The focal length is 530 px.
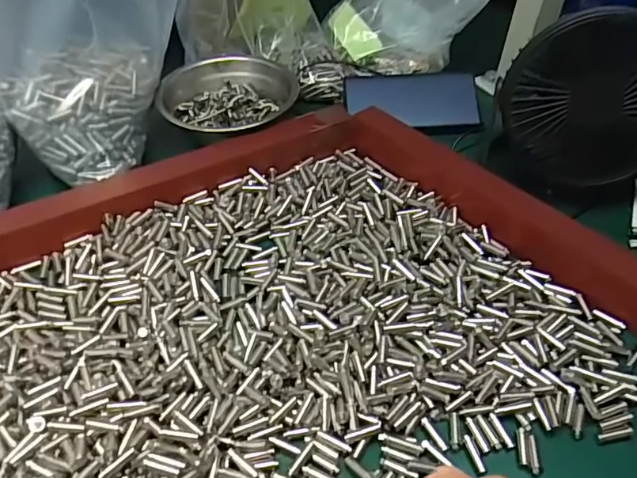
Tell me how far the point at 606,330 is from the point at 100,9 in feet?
1.50

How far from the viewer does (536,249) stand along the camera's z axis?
1.306 feet

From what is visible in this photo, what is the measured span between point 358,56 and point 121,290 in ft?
1.06

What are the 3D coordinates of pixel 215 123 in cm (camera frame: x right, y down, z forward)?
(-9.2, -10.4, 47.4)

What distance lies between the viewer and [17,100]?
0.41 meters

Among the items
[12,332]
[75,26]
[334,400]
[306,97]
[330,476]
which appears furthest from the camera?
[306,97]

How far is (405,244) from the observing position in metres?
0.39

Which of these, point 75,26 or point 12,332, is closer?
point 12,332

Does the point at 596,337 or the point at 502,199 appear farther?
the point at 502,199

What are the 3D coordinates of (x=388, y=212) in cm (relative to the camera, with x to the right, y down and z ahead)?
(5.5, -2.1, 41.7)

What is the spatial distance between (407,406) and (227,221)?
0.659 ft

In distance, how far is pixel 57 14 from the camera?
0.39 meters

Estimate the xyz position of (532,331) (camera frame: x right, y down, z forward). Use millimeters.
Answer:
(135, 58, 334)

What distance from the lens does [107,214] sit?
403 millimetres

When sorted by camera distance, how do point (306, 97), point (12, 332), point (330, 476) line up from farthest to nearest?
1. point (306, 97)
2. point (12, 332)
3. point (330, 476)

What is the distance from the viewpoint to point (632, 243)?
1.324 ft

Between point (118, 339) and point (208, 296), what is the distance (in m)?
0.07

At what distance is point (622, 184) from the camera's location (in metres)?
0.45

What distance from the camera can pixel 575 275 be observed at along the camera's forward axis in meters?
0.38

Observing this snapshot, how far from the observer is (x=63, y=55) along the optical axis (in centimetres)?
44.4

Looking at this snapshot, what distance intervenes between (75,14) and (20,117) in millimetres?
93

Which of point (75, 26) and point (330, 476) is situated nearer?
point (330, 476)

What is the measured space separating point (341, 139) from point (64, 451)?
1.032ft
